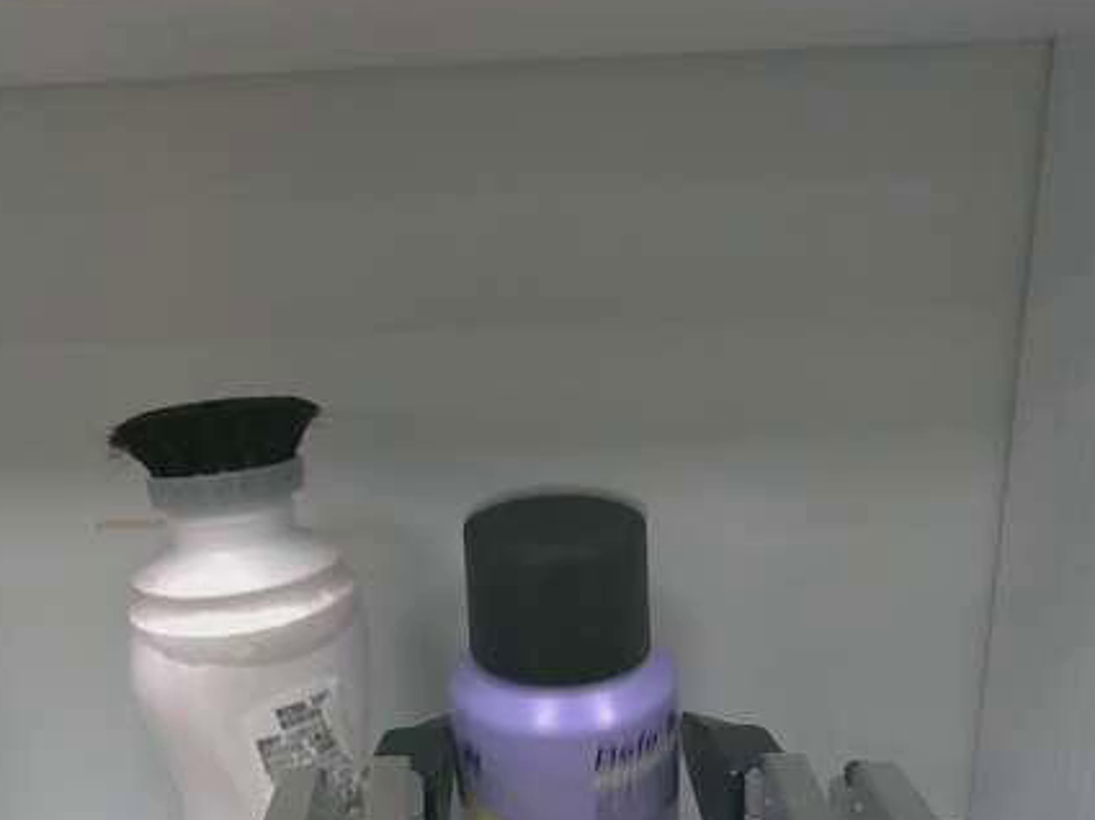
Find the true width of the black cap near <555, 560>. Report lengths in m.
0.034 m
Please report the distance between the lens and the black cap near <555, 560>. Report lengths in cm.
18.0 cm
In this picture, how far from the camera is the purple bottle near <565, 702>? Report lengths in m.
0.183 m
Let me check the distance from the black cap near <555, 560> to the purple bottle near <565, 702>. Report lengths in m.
0.026 m
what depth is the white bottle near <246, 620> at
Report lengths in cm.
16.7 cm
